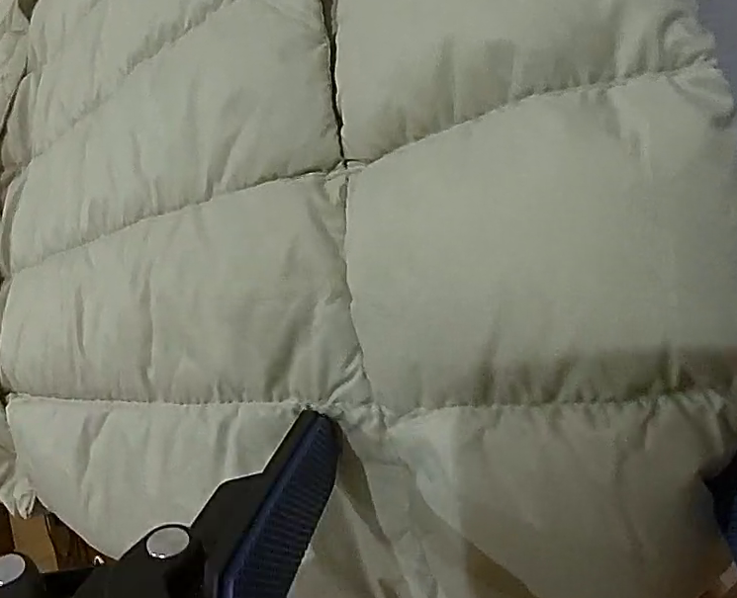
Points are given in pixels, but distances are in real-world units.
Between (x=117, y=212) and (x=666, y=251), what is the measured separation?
0.426 ft

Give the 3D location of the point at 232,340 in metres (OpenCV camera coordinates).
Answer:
(-0.027, 0.008, 0.120)

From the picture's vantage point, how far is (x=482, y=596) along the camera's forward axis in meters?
0.100

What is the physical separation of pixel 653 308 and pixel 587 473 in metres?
0.027

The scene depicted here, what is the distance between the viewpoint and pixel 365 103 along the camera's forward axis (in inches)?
4.15

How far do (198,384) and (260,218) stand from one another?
0.038 m

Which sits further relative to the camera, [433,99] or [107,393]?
[107,393]

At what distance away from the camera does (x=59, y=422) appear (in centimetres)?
16.2

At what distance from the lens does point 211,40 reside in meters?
0.132

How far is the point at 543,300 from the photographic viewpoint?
84 mm

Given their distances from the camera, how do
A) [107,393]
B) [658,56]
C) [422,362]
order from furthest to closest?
[107,393] > [422,362] > [658,56]

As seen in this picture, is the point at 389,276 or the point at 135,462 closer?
the point at 389,276

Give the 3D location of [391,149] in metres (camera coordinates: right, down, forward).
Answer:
(0.004, -0.026, 0.103)

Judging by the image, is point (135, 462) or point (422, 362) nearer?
point (422, 362)

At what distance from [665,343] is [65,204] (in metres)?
0.169

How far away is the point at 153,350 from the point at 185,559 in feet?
0.214

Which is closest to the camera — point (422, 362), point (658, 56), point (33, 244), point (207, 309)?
point (658, 56)

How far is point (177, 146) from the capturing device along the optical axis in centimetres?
13.4

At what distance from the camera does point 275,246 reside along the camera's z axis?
115mm

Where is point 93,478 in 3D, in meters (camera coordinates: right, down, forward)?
(-0.077, 0.048, 0.148)

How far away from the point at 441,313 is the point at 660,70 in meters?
0.050

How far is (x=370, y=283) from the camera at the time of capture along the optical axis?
0.339 ft

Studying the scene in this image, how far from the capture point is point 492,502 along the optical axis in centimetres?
9.3
